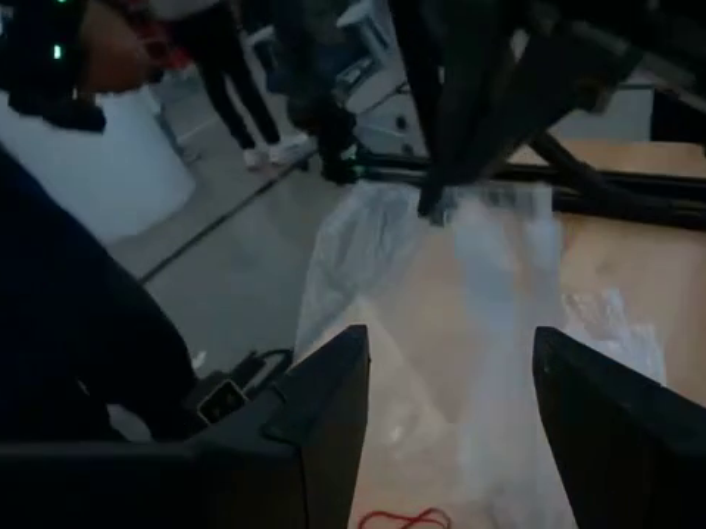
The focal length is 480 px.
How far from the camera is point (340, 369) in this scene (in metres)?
0.081

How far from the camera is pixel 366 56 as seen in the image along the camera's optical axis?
2.227 metres

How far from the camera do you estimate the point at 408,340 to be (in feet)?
1.655

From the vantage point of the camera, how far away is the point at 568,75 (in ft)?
0.460

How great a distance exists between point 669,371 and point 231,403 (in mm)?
406

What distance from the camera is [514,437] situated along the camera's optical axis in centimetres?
37.8

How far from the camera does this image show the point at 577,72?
138 millimetres

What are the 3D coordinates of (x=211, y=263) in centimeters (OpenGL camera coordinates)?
(-64.3, 0.3, -225.4)

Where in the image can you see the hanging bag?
[484,279]

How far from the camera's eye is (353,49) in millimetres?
2194

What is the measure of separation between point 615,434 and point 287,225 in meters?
2.252

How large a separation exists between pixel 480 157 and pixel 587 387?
11.0 centimetres

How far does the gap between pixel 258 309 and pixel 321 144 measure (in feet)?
3.734

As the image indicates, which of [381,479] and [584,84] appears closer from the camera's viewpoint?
[584,84]

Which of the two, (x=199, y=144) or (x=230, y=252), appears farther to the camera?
(x=199, y=144)

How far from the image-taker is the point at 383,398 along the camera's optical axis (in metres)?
0.456

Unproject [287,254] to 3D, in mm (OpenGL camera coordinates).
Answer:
(-275, 41, -2085)

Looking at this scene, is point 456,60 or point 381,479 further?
point 381,479
